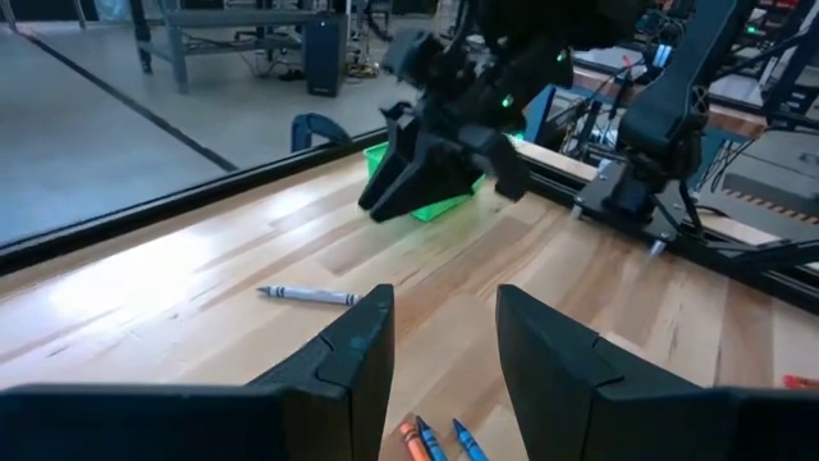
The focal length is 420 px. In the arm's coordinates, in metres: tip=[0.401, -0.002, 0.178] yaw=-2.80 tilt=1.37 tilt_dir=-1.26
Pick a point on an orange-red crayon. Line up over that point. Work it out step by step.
Orange-red crayon: at (407, 429)
Where the gripper would land: below the picture
Error right in the picture ≈ 0.016 m
Error up in the picture ≈ 0.083 m
Picture right, in the arm's axes = (cos(yaw), sin(yaw)) = (cos(-2.80), sin(-2.80)) = (-0.942, -0.335)
Picture up, in the arm's axes = (-sin(yaw), cos(yaw)) = (0.335, -0.942)
Move = error right × picture right + error up × picture up = 0.016 × (-0.942, -0.335) + 0.083 × (0.335, -0.942) = (0.013, -0.084) m
Goal = tip + move = (0.401, -0.002) + (0.013, -0.084) = (0.414, -0.086) m
Length of the move = √(0.013² + (-0.084)²) = 0.085 m
Lined up already (within 0.02 m)? 0.085 ≥ 0.02, so no
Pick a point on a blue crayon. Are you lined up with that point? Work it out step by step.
Blue crayon: at (465, 437)
Where the gripper would land: below the picture
Error right in the picture ≈ 0.053 m
Error up in the picture ≈ 0.079 m
Picture right, in the arm's axes = (cos(yaw), sin(yaw)) = (cos(-2.80), sin(-2.80)) = (-0.942, -0.335)
Picture up, in the arm's axes = (-sin(yaw), cos(yaw)) = (0.335, -0.942)
Move = error right × picture right + error up × picture up = 0.053 × (-0.942, -0.335) + 0.079 × (0.335, -0.942) = (-0.023, -0.092) m
Goal = tip + move = (0.401, -0.002) + (-0.023, -0.092) = (0.378, -0.094) m
Length of the move = √((-0.023)² + (-0.092)²) = 0.095 m
Lined up (within 0.02 m)? 0.095 ≥ 0.02, so no
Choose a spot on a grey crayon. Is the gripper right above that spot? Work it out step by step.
Grey crayon: at (274, 292)
Where the gripper would land: below the picture
Error right in the picture ≈ -0.103 m
Error up in the picture ≈ 0.197 m
Picture right, in the arm's axes = (cos(yaw), sin(yaw)) = (cos(-2.80), sin(-2.80)) = (-0.942, -0.335)
Picture up, in the arm's axes = (-sin(yaw), cos(yaw)) = (0.335, -0.942)
Move = error right × picture right + error up × picture up = -0.103 × (-0.942, -0.335) + 0.197 × (0.335, -0.942) = (0.163, -0.151) m
Goal = tip + move = (0.401, -0.002) + (0.163, -0.151) = (0.564, -0.153) m
Length of the move = √(0.163² + (-0.151)²) = 0.222 m
Lined up (within 0.02 m)? 0.222 ≥ 0.02, so no
